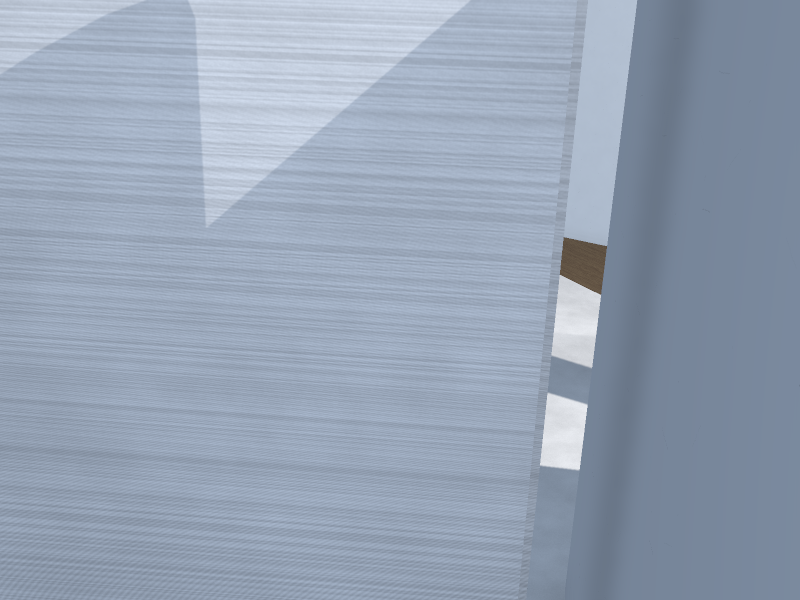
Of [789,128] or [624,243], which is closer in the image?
[789,128]

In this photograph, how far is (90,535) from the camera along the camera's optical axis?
314mm

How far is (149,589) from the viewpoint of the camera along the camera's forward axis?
321 millimetres

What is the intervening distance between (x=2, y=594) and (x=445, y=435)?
7.04 inches

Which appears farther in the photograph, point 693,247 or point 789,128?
point 693,247

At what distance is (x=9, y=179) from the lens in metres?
0.268

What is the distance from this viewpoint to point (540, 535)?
1.965 ft

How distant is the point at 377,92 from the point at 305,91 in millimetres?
21

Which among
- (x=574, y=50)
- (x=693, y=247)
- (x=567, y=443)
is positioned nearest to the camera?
(x=693, y=247)

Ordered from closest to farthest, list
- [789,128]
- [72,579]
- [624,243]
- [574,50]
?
[789,128], [574,50], [72,579], [624,243]

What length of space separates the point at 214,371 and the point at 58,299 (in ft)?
0.178

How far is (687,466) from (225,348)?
0.152 metres

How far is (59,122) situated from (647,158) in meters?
0.198

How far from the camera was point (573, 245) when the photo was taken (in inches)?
155.84

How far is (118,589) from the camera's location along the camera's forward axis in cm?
32.2

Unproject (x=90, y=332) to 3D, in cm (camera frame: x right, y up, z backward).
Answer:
(-10.0, -1.0, -28.4)

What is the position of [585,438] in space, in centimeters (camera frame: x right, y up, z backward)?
(10.4, -7.8, -49.4)

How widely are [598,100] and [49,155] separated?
147.55 inches

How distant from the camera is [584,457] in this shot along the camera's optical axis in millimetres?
488

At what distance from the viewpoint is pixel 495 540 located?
302mm

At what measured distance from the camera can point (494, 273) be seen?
0.877ft

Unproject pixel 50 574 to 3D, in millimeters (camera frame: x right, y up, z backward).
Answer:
(-128, -100, -321)
